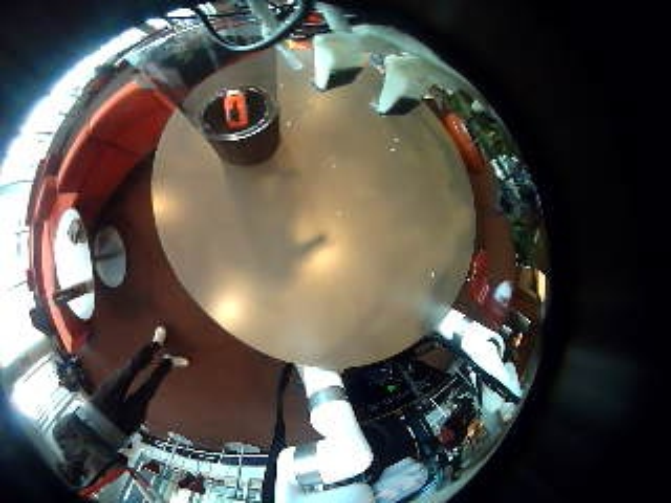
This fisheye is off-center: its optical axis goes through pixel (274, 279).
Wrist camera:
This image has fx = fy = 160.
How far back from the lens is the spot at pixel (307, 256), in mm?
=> The depth is 274 mm.
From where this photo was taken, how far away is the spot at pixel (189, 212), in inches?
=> Maybe 10.2 in.
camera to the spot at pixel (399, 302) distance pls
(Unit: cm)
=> Its depth is about 29.1 cm.
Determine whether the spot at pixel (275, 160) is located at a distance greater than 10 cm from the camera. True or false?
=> true
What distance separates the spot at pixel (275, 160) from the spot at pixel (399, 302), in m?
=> ~0.388 m
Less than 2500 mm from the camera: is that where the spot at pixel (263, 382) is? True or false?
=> true
